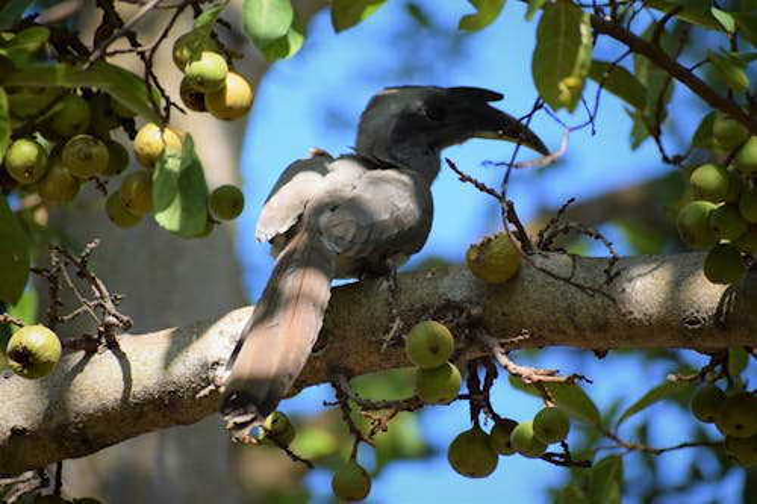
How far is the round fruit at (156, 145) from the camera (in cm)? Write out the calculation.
Edge pixels: (132, 145), (181, 145)
Physical size: about 9.3 cm
Size in the image = 181 - 132 = 49 px
Focal length: about 2440 px
Depth = focal length * physical size / size in the image = 2440 * 9.3 / 49 = 463.1 cm
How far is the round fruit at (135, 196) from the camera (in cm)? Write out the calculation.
Edge pixels: (140, 169), (140, 216)
Physical size: about 9.4 cm
Size in the image = 216 - 169 = 47 px
Depth = focal length * physical size / size in the image = 2440 * 9.4 / 47 = 488.0 cm
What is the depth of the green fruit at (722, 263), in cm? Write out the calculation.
Edge pixels: (704, 263), (745, 263)
Physical size: about 7.1 cm
Size in the image = 745 - 704 = 41 px
Depth = focal length * physical size / size in the image = 2440 * 7.1 / 41 = 422.5 cm
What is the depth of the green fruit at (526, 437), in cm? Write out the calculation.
Edge pixels: (518, 423), (539, 457)
Physical size: about 7.1 cm
Size in the image = sqrt((539 - 518)^2 + (457 - 423)^2) = 40 px
Depth = focal length * physical size / size in the image = 2440 * 7.1 / 40 = 433.1 cm
